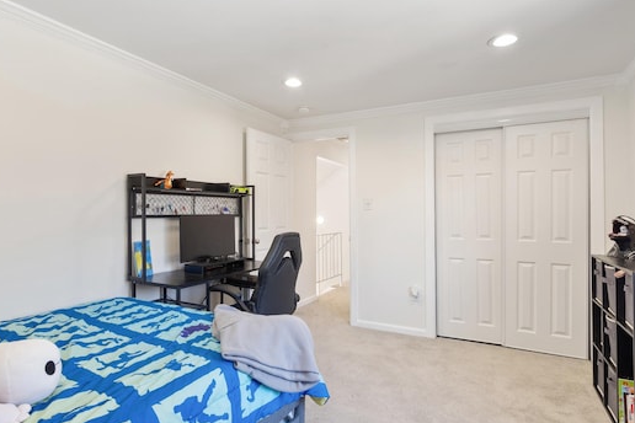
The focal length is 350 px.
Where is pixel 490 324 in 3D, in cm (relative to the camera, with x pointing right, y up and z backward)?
(167, -109, -339)

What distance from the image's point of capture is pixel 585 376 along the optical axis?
264cm

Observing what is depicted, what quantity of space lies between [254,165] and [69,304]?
1.99 metres

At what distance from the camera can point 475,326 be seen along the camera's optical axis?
11.3 ft

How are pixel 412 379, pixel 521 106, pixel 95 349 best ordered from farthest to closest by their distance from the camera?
pixel 521 106 > pixel 412 379 > pixel 95 349

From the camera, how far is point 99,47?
2.31 m

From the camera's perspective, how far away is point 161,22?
2069 millimetres

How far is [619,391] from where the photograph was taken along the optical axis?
1.91m

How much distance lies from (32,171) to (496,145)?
11.9ft

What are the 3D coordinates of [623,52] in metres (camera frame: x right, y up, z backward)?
(2.11, 1.10, -2.43)

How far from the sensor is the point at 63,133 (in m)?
2.17

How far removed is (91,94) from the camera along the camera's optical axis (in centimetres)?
231

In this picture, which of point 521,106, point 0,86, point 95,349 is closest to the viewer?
point 95,349

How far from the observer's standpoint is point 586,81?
2915 mm

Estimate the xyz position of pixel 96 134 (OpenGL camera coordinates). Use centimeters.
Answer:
(-145, 51, -234)

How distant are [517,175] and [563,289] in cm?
109

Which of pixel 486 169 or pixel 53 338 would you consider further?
pixel 486 169

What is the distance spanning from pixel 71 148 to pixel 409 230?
288 cm

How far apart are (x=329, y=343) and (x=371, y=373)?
691 mm

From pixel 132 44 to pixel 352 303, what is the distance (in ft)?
9.96

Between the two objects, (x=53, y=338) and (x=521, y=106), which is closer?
(x=53, y=338)

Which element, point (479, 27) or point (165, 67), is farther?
point (165, 67)

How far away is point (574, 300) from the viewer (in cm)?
307
